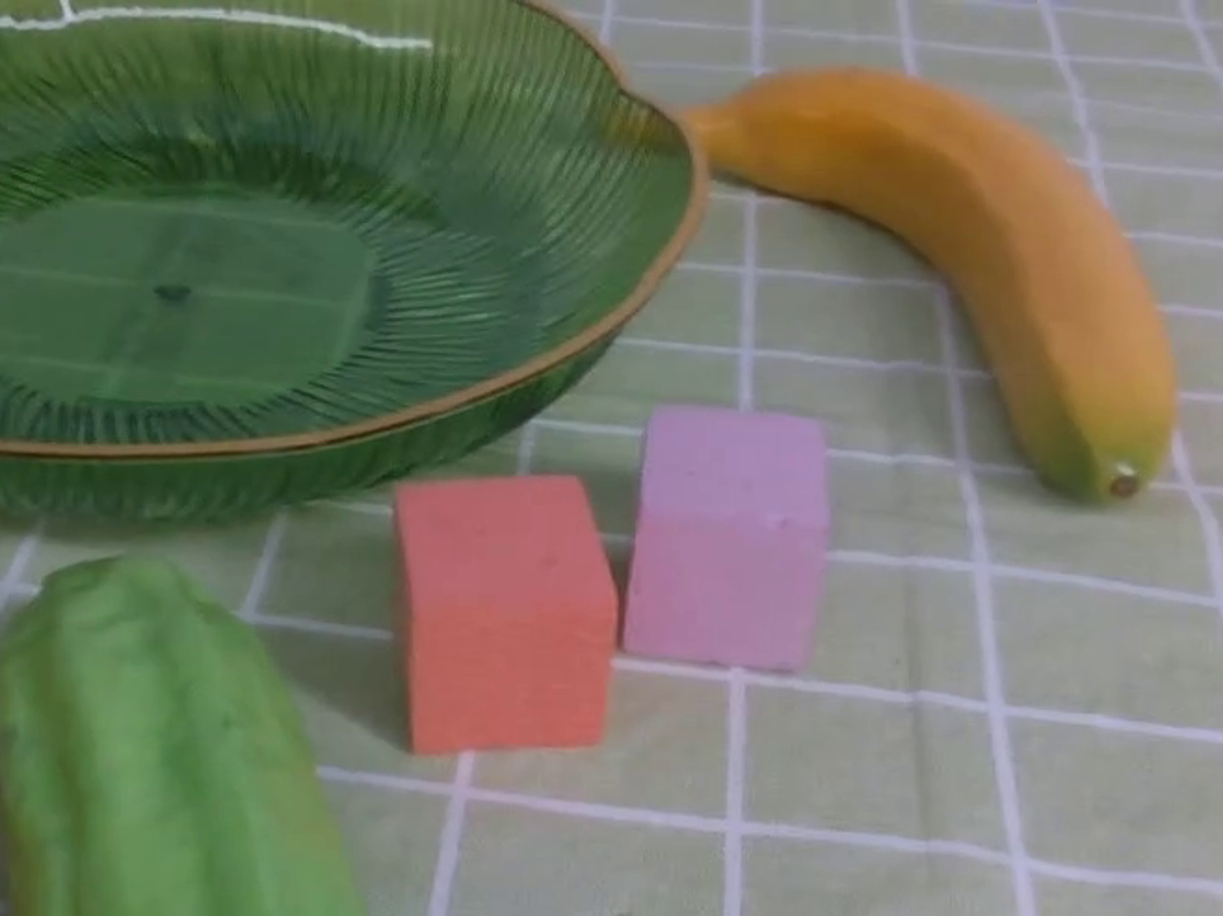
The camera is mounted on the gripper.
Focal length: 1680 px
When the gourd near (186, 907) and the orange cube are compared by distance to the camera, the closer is the gourd.
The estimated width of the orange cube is 3.8 cm.
